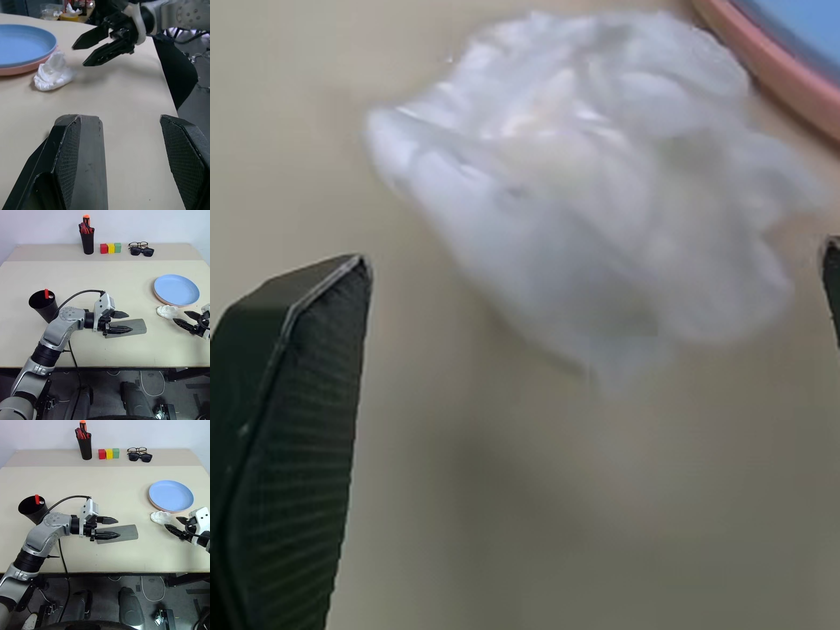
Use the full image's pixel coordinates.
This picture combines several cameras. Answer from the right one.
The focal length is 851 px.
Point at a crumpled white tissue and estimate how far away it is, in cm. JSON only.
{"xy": [586, 180], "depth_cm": 15.2}
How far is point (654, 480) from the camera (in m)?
0.13
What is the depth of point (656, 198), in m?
0.15
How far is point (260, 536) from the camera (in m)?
0.06
